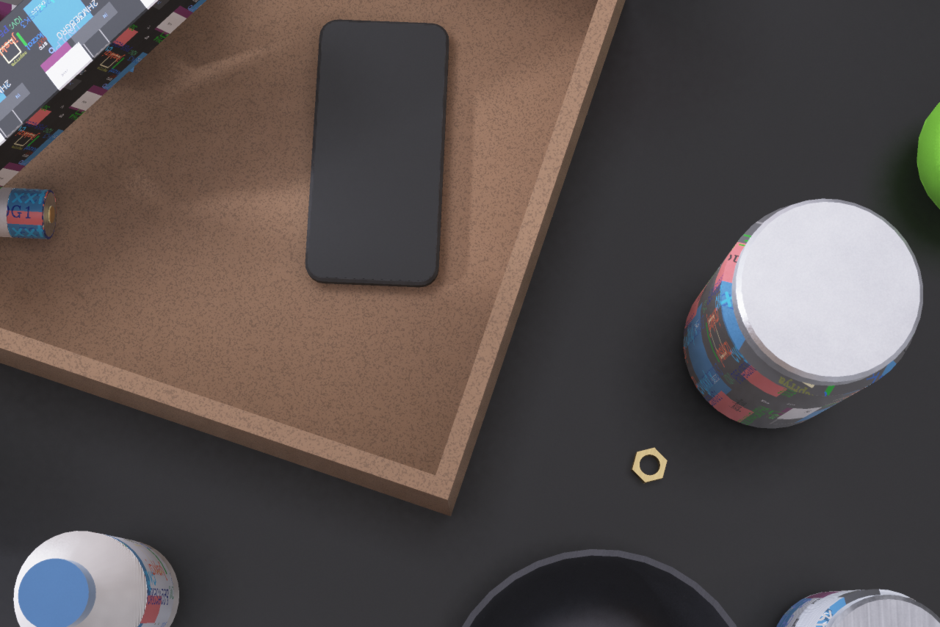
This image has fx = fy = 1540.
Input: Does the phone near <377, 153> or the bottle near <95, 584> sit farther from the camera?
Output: phone
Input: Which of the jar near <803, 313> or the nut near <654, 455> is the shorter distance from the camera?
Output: jar
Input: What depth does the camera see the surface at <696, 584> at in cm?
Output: 72.5
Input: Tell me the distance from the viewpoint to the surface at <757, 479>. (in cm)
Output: 79.4
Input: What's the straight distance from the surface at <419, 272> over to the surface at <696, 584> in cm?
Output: 21.5
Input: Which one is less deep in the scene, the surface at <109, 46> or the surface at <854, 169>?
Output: surface at <109, 46>
